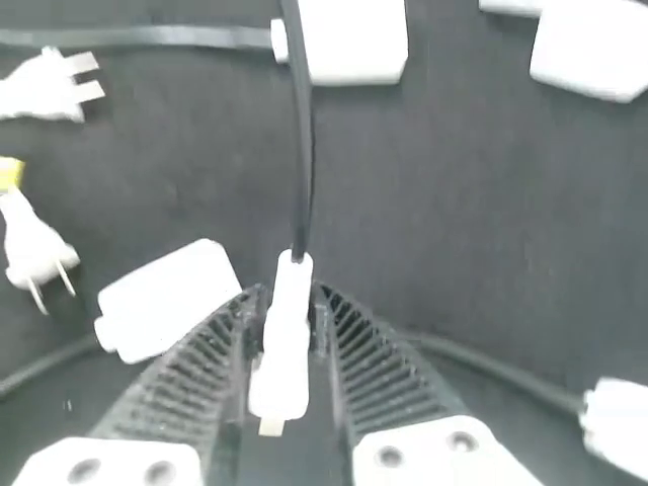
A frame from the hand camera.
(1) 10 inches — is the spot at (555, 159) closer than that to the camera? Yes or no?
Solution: Yes
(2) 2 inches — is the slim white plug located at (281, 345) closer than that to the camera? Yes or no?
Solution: No
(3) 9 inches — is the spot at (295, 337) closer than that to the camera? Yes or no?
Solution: Yes
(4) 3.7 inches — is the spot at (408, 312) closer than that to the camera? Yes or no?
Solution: No
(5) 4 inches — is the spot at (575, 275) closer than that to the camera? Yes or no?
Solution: No
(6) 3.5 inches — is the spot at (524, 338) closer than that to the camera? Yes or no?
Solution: No
